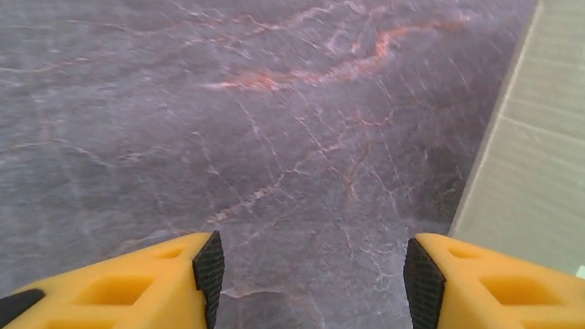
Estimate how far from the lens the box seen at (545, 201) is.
I'd estimate 11.8 cm.
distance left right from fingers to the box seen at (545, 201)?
Just about 7.1 cm to the right.
